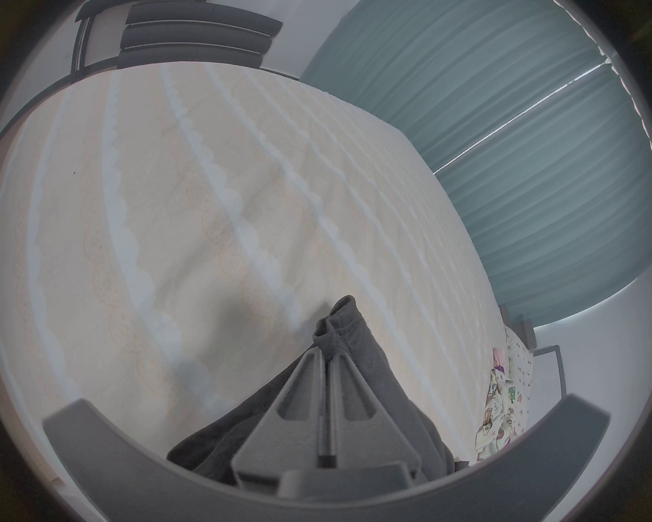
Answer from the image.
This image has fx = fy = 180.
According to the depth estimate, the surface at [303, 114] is 25.7 cm from the camera.
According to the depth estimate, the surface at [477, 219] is 104.7 cm from the camera.
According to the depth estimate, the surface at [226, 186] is 12.4 cm from the camera.
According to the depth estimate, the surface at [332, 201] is 19.3 cm from the camera.
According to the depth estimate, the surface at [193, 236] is 9.8 cm from the camera.
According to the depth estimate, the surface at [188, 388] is 6.8 cm from the camera.
